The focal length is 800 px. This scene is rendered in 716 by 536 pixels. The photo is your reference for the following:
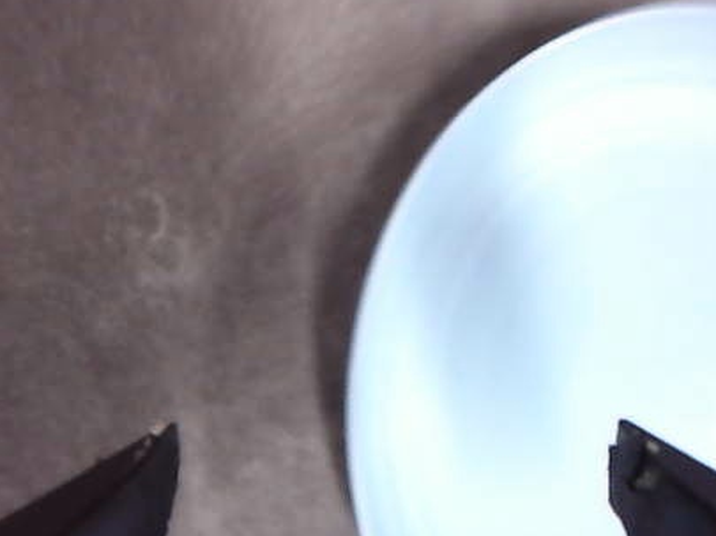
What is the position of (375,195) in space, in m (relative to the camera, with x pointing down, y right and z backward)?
(-0.018, 0.004, -0.202)

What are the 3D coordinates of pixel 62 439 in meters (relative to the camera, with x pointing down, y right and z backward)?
(0.037, -0.064, -0.178)

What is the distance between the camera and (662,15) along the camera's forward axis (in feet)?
0.646

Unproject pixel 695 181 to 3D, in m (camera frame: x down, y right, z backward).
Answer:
(-0.023, 0.091, -0.215)

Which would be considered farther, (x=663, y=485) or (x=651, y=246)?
(x=651, y=246)

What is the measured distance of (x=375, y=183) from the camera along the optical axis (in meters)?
0.202

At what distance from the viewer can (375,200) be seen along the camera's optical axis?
0.201 meters

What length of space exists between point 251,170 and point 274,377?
50 mm

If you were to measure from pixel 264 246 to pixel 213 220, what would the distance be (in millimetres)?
13

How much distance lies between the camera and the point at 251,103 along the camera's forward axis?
0.652ft

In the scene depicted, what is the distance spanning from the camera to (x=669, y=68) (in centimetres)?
20.7

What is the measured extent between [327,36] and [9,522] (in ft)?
0.473

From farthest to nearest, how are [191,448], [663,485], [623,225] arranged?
[623,225]
[191,448]
[663,485]

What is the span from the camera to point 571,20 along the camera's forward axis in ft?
0.725

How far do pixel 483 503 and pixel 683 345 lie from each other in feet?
0.225

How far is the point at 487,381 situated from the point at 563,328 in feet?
0.081

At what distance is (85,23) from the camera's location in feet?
0.635

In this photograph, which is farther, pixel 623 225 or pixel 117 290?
pixel 623 225

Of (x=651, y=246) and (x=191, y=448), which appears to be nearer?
(x=191, y=448)

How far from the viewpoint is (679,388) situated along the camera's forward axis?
0.206 meters

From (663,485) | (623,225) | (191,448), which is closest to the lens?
(663,485)

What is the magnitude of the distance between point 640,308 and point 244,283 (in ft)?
0.335

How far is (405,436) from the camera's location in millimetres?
187
